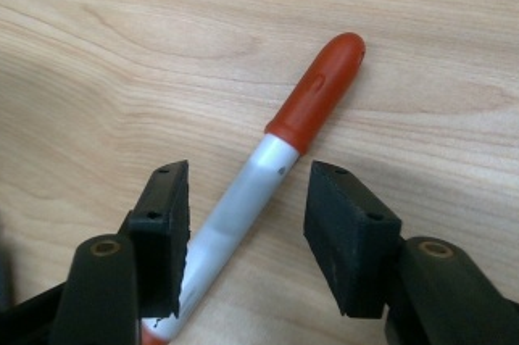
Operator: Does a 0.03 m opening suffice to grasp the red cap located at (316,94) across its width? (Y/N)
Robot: Y
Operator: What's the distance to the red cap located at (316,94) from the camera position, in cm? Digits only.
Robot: 12.1
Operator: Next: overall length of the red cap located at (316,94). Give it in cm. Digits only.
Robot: 4.6
